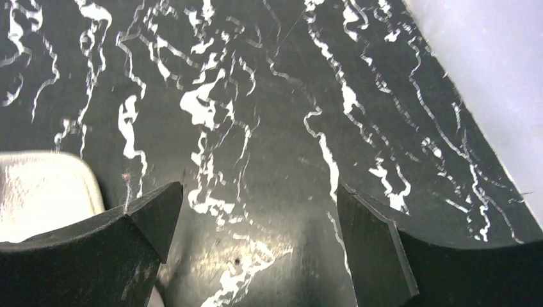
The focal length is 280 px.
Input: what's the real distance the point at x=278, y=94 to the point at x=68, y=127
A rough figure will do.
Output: about 16 cm
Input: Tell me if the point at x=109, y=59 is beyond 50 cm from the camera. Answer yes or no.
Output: no
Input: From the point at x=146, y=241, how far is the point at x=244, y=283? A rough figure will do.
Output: about 8 cm
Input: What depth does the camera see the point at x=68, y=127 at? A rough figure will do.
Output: about 20 cm
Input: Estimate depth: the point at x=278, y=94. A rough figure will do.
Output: about 23 cm
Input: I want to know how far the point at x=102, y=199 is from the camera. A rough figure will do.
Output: about 18 cm
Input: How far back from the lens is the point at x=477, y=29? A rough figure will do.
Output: about 28 cm
